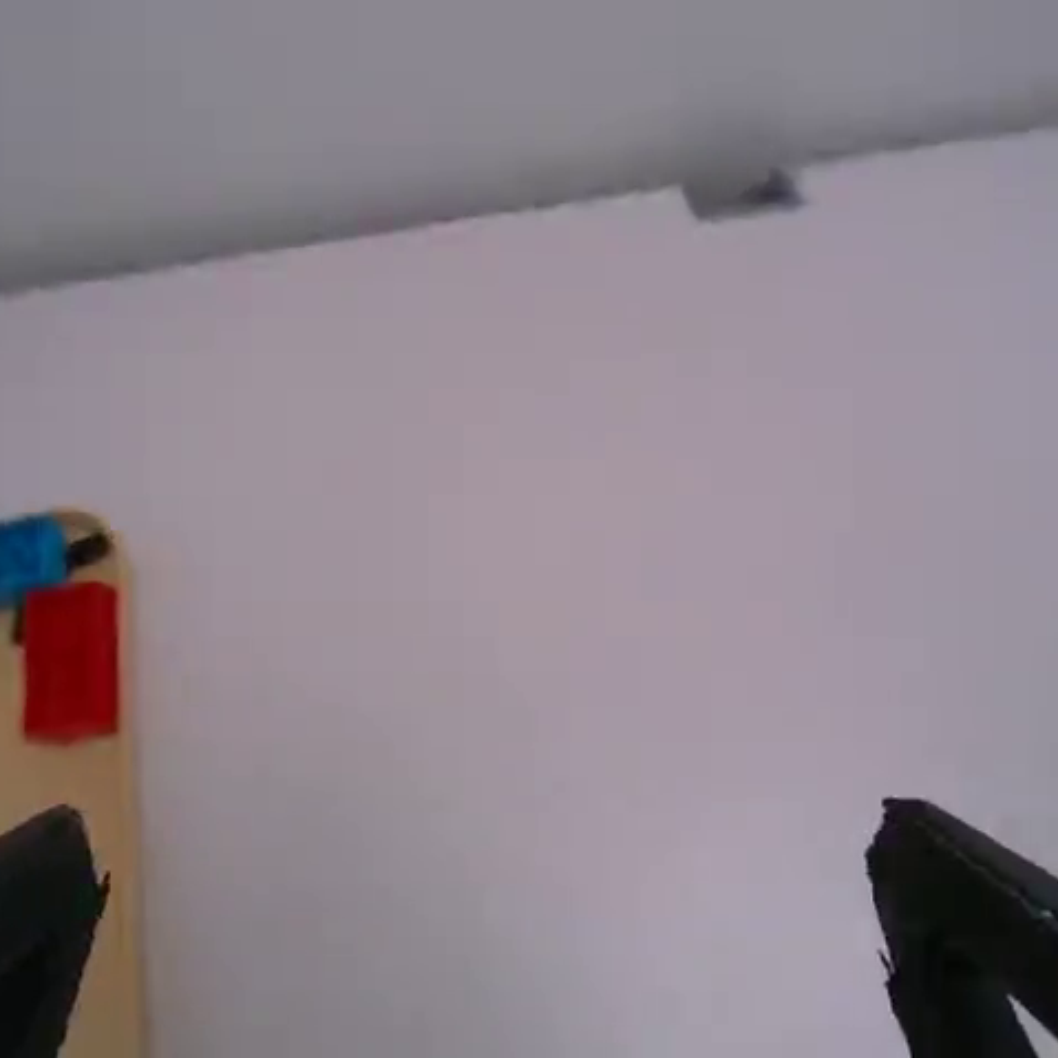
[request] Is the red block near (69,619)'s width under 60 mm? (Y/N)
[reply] Y
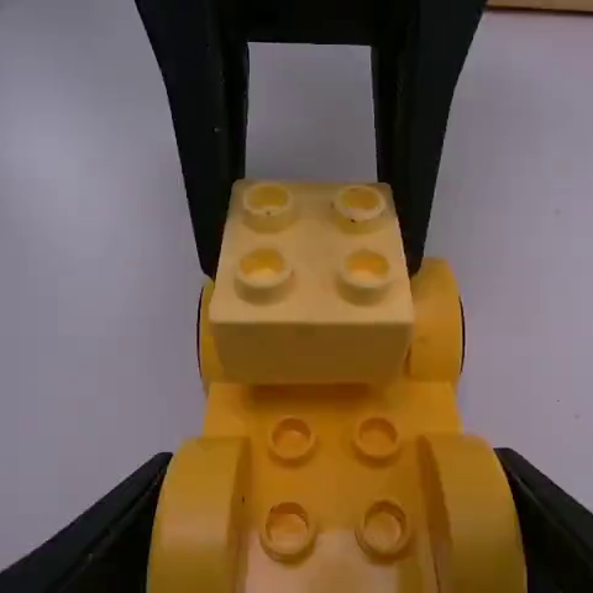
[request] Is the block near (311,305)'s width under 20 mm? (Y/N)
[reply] N
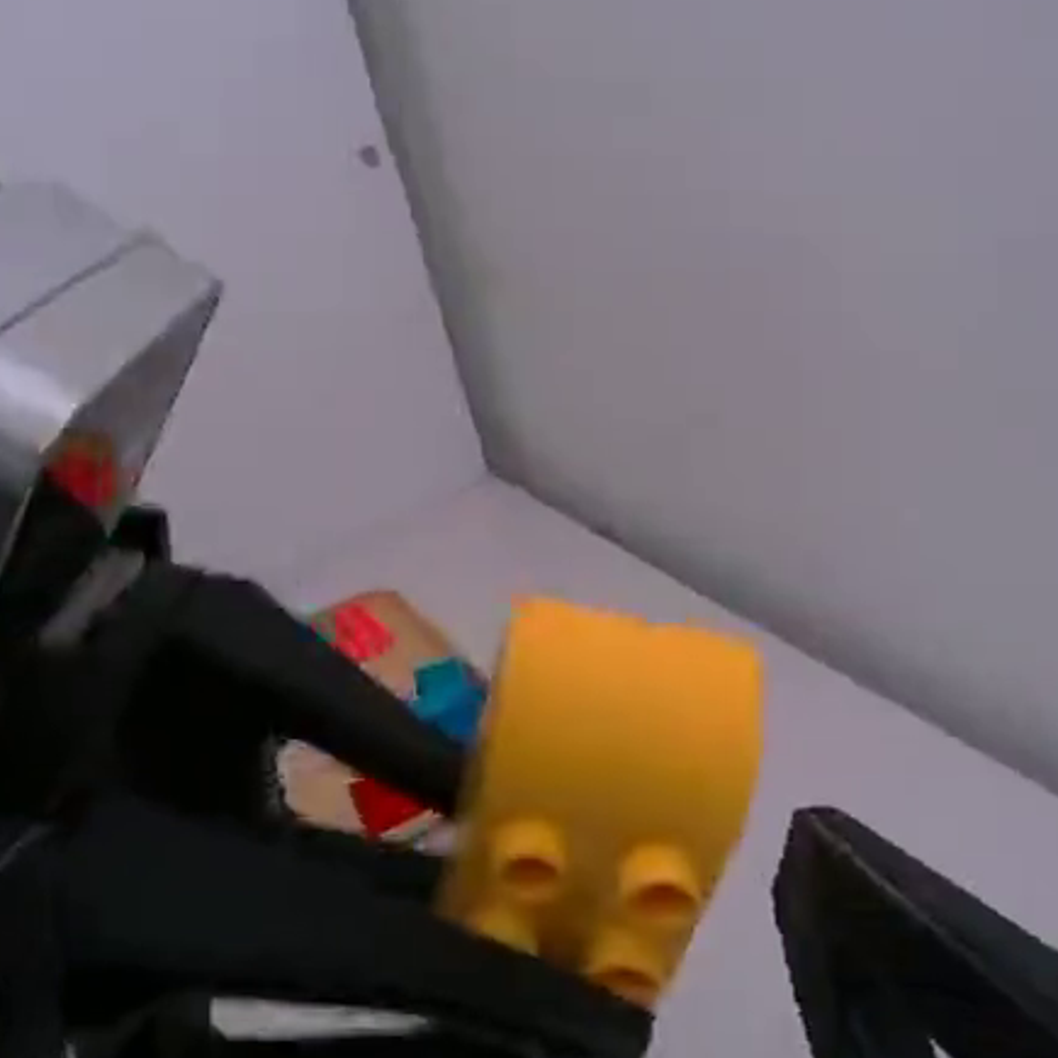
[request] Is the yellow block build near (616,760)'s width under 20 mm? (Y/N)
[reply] N
